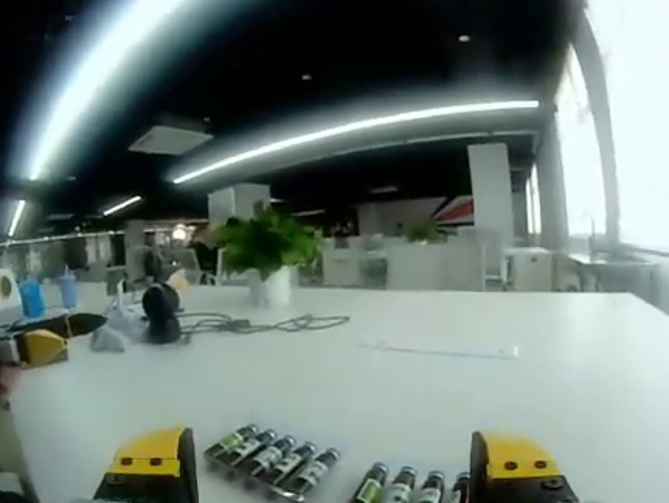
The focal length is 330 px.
Input: Less than 5 ft from the camera: is that where the spot at pixel <289, 280> is?
Output: Yes
Input: So how far away from us is the spot at pixel <582, 246> in this picture?
Output: ~7.8 ft
Input: Using depth, how far is the spot at pixel <488, 97> from the spot at pixel <126, 84>?
Output: ~13.2 ft
Input: What distance is the spot at pixel <475, 20> from the camera at?
Output: ~7.1 ft
Input: The spot at pixel <126, 84> or the spot at pixel <132, 367>: which one is nearer the camera?
Output: The spot at pixel <132, 367>
Input: Is the spot at pixel <488, 97> set back farther from the camera than the spot at pixel <433, 253>?
Output: Yes
